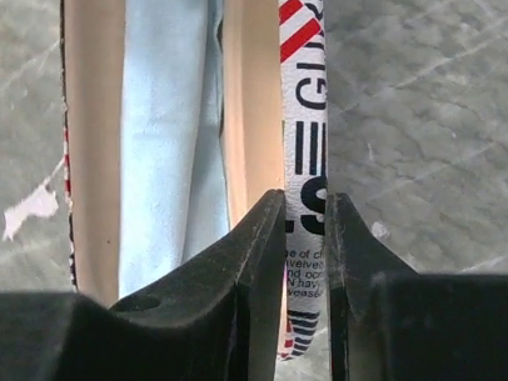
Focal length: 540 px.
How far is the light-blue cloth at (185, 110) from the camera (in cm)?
18.5
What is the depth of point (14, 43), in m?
0.232
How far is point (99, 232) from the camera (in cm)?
19.7
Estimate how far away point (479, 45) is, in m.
0.195
